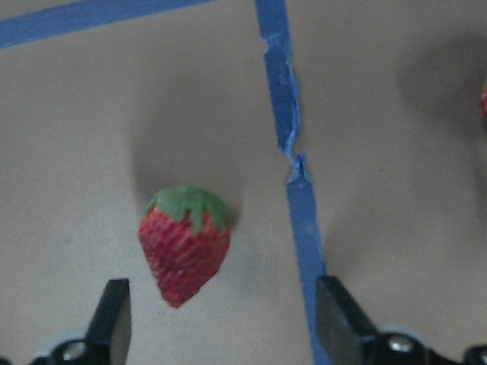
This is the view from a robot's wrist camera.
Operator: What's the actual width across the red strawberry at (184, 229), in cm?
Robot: 3.2 centimeters
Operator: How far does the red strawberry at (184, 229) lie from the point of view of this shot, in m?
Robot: 0.151 meters
